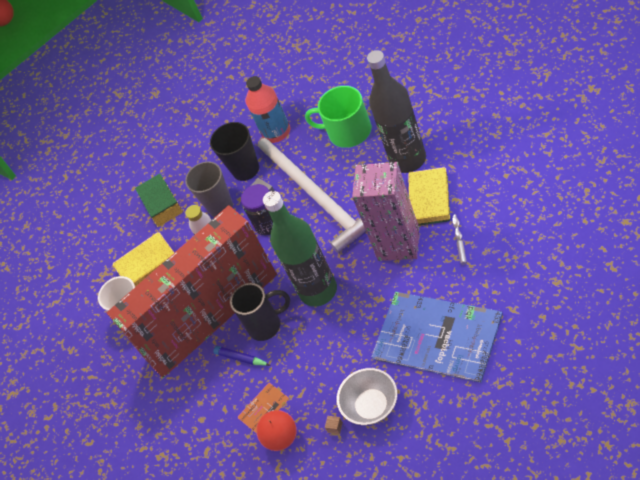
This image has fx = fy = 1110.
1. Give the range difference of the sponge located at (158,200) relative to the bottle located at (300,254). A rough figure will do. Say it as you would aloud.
thirty-four centimetres
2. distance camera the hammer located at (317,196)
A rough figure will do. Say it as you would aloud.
two hundred twenty centimetres
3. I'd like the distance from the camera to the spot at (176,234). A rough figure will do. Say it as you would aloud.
two hundred twenty-eight centimetres
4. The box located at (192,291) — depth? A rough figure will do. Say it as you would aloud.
two hundred one centimetres
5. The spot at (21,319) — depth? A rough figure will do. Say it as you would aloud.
two hundred twenty-six centimetres
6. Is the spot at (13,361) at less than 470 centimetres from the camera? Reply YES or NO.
YES
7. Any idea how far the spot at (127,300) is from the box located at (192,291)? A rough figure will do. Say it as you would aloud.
twelve centimetres
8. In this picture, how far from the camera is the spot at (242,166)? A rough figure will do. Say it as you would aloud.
two hundred twenty-six centimetres
